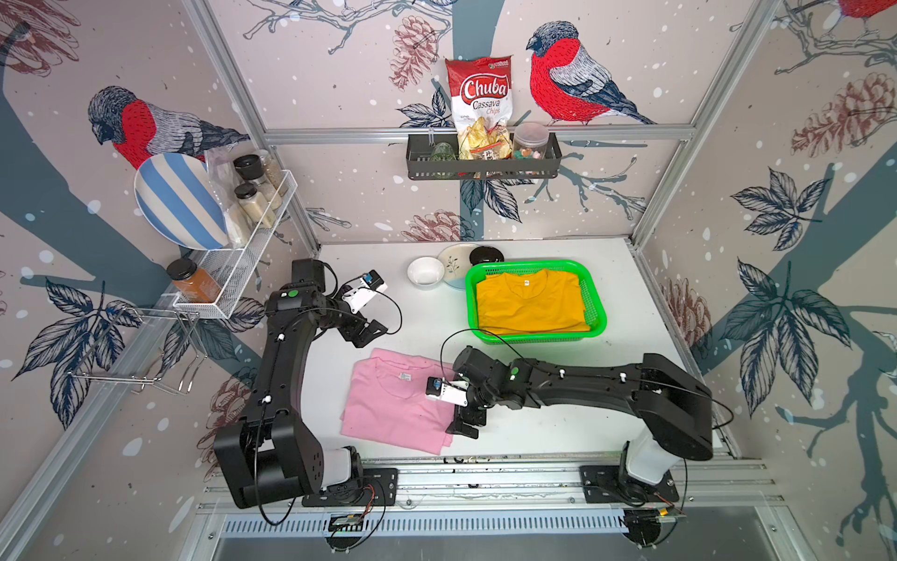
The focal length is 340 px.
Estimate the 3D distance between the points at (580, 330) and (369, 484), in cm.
63.8
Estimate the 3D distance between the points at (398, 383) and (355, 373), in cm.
12.3
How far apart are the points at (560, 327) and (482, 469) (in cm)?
41.8
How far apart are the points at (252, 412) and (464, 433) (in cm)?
42.5
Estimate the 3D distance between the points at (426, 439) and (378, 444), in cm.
11.5
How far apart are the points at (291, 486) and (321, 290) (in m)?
0.342
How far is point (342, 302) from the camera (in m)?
0.707
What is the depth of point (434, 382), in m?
0.689
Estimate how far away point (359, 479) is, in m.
0.675
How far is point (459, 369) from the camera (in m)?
0.647
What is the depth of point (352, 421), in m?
0.825
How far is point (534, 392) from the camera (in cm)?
57.4
